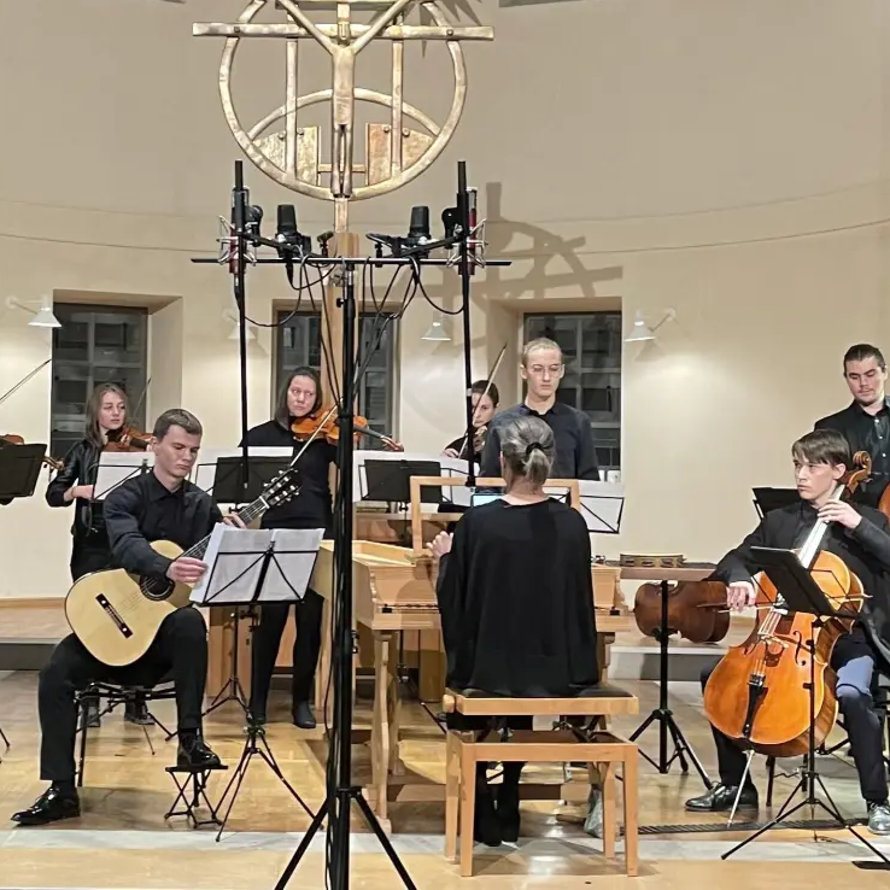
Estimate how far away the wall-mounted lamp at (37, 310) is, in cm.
1101.2
